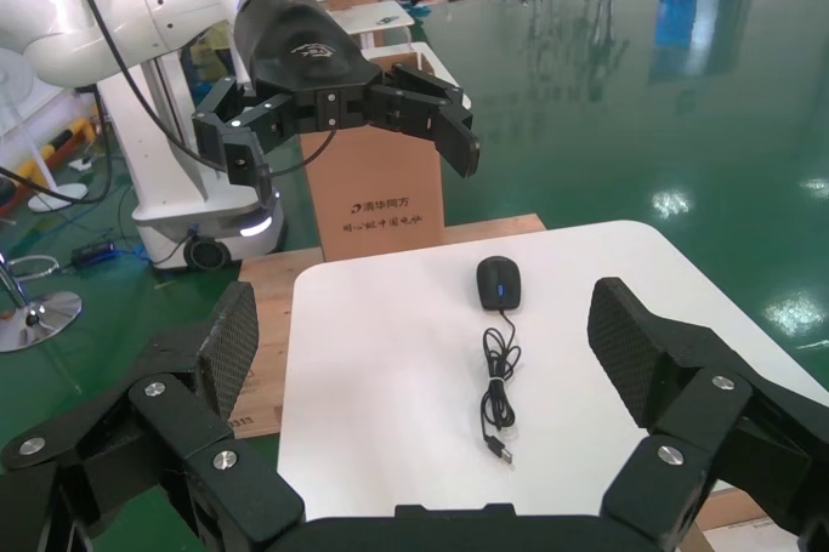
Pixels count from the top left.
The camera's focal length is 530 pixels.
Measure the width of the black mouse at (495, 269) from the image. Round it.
~2 inches

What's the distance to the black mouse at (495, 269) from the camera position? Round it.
~29 inches

